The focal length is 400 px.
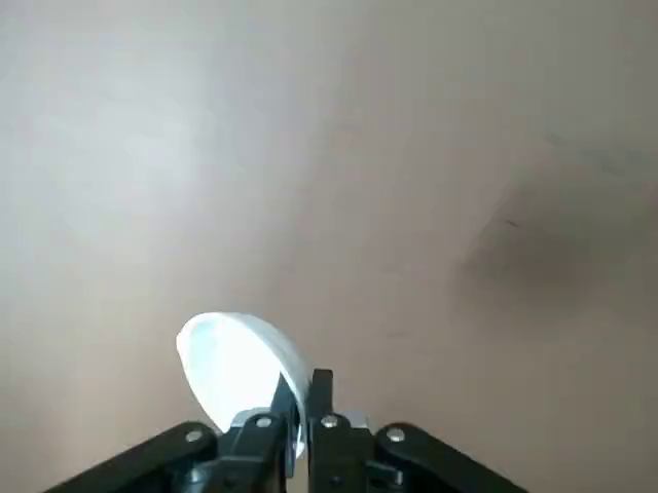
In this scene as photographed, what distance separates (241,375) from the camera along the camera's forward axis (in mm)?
173

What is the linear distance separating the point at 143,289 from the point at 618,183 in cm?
37.9

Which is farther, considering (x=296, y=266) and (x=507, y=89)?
(x=296, y=266)

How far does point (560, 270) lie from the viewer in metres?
0.267

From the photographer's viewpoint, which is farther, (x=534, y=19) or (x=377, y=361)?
(x=377, y=361)

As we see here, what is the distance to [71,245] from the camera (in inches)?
14.67

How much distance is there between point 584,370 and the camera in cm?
28.5

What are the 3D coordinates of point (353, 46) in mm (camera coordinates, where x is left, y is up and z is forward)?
(-15, 130, 255)

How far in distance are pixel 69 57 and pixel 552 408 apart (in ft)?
1.515

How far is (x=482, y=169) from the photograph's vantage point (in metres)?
0.259

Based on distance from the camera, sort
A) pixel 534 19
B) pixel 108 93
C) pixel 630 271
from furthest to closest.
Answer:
pixel 108 93
pixel 630 271
pixel 534 19

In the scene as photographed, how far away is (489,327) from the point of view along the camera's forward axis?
0.293 meters

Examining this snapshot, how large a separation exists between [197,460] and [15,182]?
388 millimetres

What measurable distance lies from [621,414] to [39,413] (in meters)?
0.596

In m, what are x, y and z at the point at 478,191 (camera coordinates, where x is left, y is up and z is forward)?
(-0.098, 0.038, 0.264)

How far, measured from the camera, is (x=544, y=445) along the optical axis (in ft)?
1.025

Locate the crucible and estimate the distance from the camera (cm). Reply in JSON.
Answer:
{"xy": [238, 366], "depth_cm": 17.2}

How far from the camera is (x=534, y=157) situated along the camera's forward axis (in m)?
0.249
